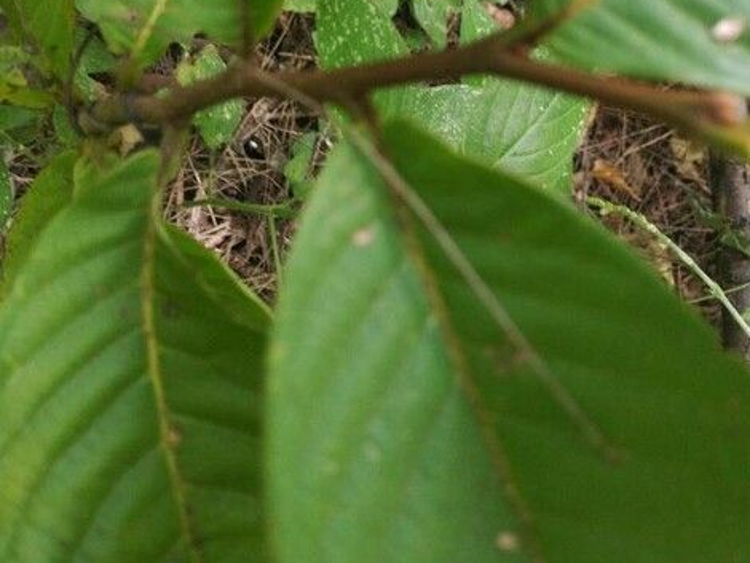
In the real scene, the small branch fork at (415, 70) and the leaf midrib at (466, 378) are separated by 67 millimetres, point to point.
